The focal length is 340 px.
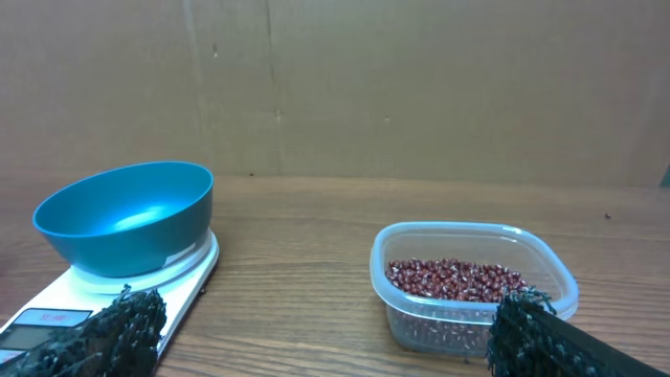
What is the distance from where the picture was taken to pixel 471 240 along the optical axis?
342 mm

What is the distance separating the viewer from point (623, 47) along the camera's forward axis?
0.494 m

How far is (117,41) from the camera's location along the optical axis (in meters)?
0.580

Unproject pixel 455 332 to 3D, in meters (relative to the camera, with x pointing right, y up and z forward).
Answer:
(0.094, -0.110, 0.257)

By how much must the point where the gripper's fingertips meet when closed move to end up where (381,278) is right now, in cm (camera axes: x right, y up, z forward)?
(4.0, -3.8, 17.9)

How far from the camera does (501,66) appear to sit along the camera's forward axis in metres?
0.525

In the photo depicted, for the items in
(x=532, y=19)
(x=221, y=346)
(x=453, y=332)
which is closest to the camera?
(x=453, y=332)

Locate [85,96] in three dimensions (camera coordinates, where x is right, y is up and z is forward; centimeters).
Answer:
(-46.1, 16.8, 63.0)

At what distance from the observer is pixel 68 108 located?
2.112ft

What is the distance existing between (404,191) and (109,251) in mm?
426

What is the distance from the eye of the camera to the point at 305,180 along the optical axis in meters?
0.627

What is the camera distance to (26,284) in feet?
1.265

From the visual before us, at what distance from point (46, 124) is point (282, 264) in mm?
604

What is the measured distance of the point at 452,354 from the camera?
280 mm

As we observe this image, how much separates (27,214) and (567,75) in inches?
34.40

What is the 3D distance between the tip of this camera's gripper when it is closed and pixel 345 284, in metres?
0.287

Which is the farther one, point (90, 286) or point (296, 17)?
point (296, 17)

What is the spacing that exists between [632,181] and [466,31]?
0.388m

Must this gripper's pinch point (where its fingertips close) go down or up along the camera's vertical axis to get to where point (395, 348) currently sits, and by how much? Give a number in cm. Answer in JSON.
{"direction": "down", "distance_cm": 10.7}

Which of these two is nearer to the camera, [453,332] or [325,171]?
[453,332]

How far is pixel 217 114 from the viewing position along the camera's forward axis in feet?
2.014

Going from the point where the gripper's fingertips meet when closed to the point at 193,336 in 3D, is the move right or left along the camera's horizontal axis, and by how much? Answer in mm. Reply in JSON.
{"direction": "left", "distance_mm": 129}

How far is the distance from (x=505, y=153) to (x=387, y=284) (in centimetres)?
42.6

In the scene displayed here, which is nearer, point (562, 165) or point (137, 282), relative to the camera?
point (137, 282)

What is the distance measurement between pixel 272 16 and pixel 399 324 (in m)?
0.484

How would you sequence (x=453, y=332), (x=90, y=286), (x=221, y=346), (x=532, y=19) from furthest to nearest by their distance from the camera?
(x=532, y=19) > (x=90, y=286) > (x=221, y=346) > (x=453, y=332)

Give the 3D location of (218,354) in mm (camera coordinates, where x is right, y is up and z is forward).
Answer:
(-100, -147, 296)
